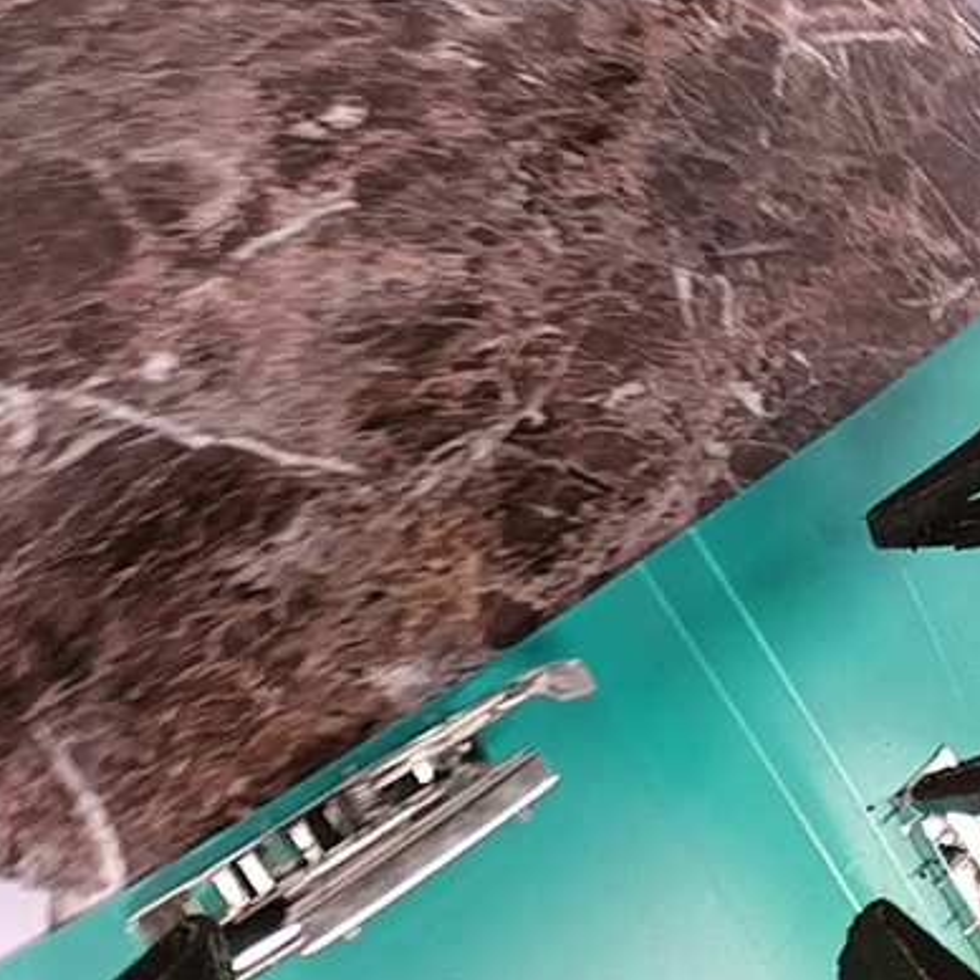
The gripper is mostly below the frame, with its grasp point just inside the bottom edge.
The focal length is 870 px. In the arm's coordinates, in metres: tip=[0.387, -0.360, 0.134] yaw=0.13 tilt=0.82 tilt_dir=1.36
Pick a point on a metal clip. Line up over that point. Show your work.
Metal clip: pixel (299, 890)
Going straight down, the gripper lands at: (390, 884)
Error right in the picture ≈ -0.019 m
Error up in the picture ≈ -0.002 m
Picture right, in the arm's axes = (cos(yaw), sin(yaw)) = (cos(0.13), sin(0.13)) = (0.992, 0.130)
Picture up, in the arm's axes = (-sin(yaw), cos(yaw)) = (-0.130, 0.992)
Move = error right × picture right + error up × picture up = -0.019 × (0.992, 0.130) + (-0.002) × (-0.130, 0.992) = (-0.019, -0.004) m
Goal = tip + move = (0.387, -0.360) + (-0.019, -0.004) = (0.368, -0.364) m
Distance to move = √((-0.019)² + (-0.004)²) = 0.019 m
Lined up before the move (within 0.02 m)? 0.019 < 0.02, so yes
